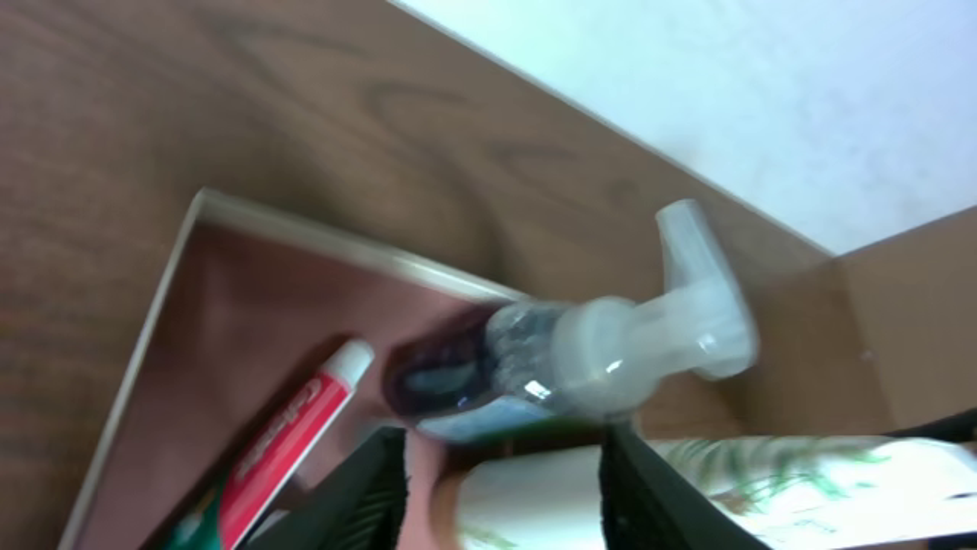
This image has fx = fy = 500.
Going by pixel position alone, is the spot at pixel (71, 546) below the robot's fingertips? Yes.
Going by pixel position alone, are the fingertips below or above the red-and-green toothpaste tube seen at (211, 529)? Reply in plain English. In the picture, the fingertips are above the red-and-green toothpaste tube seen at (211, 529).
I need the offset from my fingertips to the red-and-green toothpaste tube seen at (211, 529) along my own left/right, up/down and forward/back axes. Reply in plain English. 9.9cm to the left, 8.5cm down and 4.6cm forward in the hand's frame.
